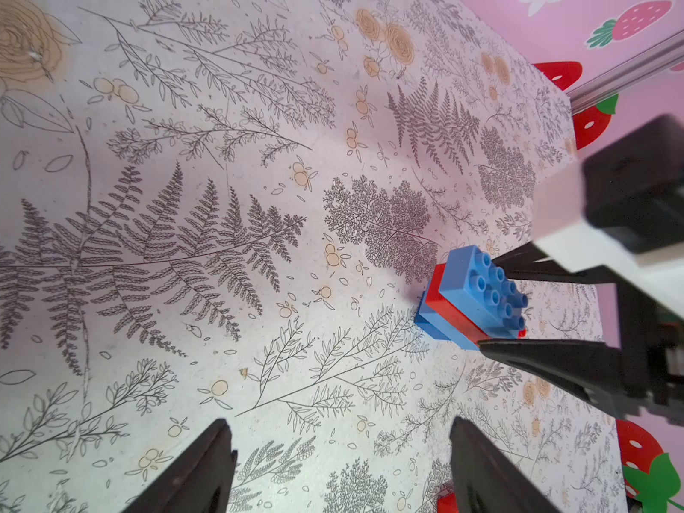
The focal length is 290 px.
Which would the camera see as farther away: the spot at pixel (549,218) or the spot at pixel (253,139)? Answer in a sentence.
Answer:
That's the spot at pixel (253,139).
Which would the camera see as farther away: the spot at pixel (20,182) or the spot at pixel (594,172)? Answer in a sentence.
Answer:
That's the spot at pixel (20,182).
Which would the camera see as farther away: the spot at pixel (159,382) or the spot at pixel (465,157)? Answer in a sentence.
Answer:
That's the spot at pixel (465,157).
So how far away from us is the spot at pixel (13,60) in this picture? Tell me briefly.
Answer:
139 mm.
Between the spot at pixel (13,60) and the spot at pixel (20,182), what's the distance? Tell me briefly.
Answer:
56 mm or so.
Using depth, how far is the spot at pixel (253,139) from the spot at pixel (159,382)? Answer in a sentence.
Answer:
I get 149 mm.
